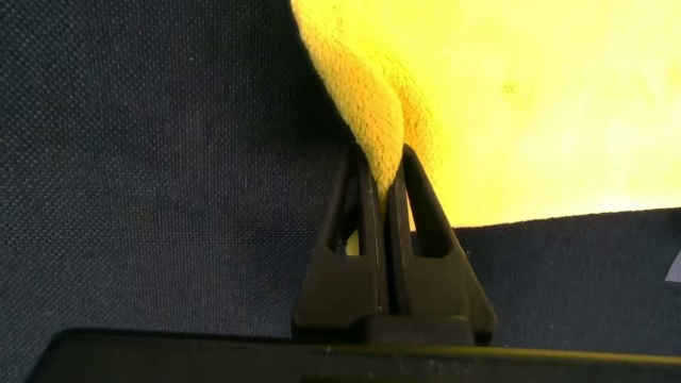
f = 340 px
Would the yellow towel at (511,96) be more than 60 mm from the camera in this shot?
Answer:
Yes
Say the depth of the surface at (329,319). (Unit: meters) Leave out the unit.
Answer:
0.073
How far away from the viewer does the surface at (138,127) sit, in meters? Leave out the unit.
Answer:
0.120
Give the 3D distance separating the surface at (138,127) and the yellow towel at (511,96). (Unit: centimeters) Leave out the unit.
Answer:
15.0
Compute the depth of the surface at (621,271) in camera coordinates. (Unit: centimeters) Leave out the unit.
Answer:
19.7
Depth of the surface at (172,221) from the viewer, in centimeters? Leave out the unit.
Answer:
13.1
